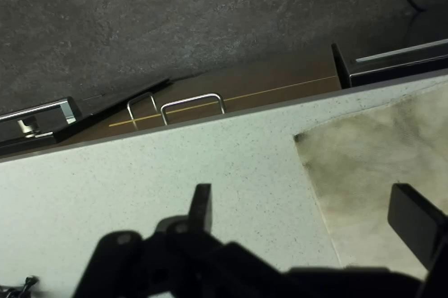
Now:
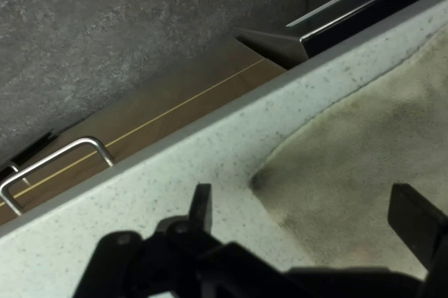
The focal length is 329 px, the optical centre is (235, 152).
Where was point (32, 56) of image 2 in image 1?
[171, 17]
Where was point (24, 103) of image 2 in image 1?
[154, 51]
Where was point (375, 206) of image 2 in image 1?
[355, 173]
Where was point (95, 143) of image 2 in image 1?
[219, 98]
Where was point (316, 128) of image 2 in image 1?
[334, 123]
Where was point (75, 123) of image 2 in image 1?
[186, 76]
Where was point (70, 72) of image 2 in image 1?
[194, 37]
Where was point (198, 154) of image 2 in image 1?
[275, 118]
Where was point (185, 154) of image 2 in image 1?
[269, 116]
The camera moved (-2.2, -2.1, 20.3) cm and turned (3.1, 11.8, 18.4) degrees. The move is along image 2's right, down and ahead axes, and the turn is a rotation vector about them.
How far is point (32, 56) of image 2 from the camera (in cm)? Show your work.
Same point in image 1: (171, 17)
Lens distortion: small
Without the rotation = (171, 17) rotated by (-3.1, -11.8, -18.4) degrees = (60, 67)
Parallax in x = 60 - 32 = 28 px
Pixels from centre = 60 - 235 = -175 px
Depth = (focal length · move right - pixels from centre · move ahead) / parallax = (329 · (-2.2) - (-175) · 20.3) / 28 = (-723.8 - (-3552.5)) / 28 = 2828.7 / 28 = 101.0 cm
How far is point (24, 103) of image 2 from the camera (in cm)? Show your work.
Same point in image 1: (154, 51)
Lens distortion: small
Without the rotation = (154, 51) rotated by (-3.1, -11.8, -18.4) degrees = (52, 106)
Parallax in x = 52 - 24 = 28 px
Pixels from centre = 52 - 235 = -183 px
Depth = (focal length · move right - pixels from centre · move ahead) / parallax = (329 · (-2.2) - (-183) · 20.3) / 28 = (-723.8 - (-3714.9)) / 28 = 2991.1 / 28 = 106.8 cm
